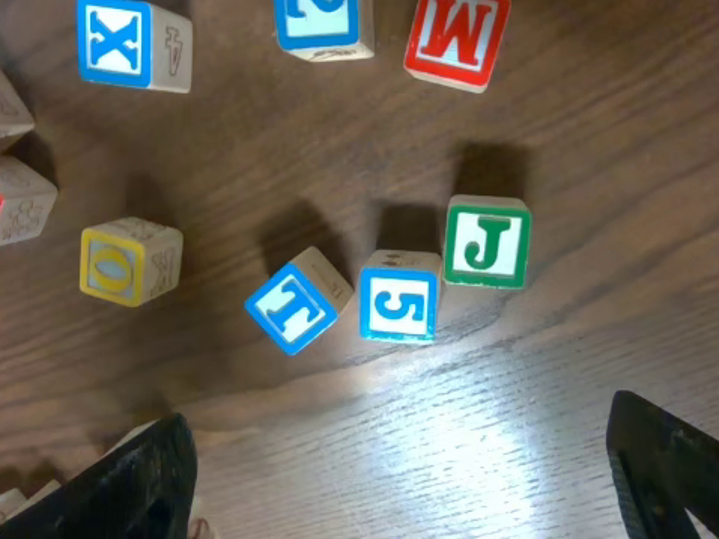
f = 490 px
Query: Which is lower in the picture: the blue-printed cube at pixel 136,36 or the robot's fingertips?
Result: the robot's fingertips
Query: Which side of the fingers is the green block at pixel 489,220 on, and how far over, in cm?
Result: right by 3.7 cm
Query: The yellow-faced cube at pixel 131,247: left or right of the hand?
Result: left
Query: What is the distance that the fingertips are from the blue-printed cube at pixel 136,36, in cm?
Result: 17.5 cm
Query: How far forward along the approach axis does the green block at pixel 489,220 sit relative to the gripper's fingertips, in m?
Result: 0.096 m
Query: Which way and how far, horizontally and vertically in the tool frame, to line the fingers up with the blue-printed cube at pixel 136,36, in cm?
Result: left by 9.4 cm / up by 7.4 cm
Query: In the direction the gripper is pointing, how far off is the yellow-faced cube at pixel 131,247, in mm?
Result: 117 mm
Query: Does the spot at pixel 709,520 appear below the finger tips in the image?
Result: yes
